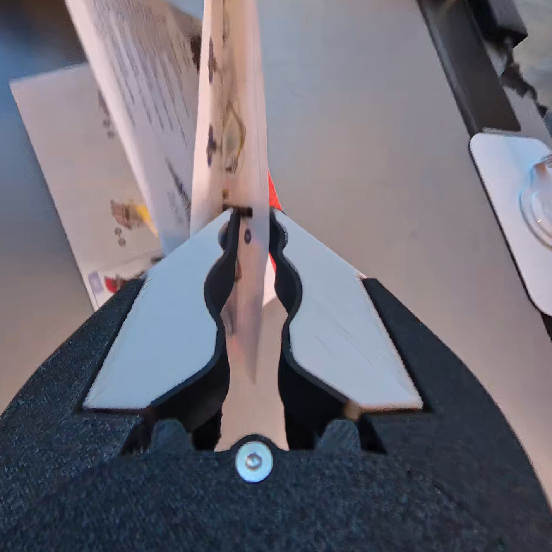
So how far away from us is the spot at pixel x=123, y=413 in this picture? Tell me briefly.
Estimated at 6.4 cm.
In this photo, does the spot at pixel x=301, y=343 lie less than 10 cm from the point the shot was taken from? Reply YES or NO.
YES
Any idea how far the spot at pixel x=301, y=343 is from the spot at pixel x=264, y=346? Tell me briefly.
Around 17.0 cm, point to point.
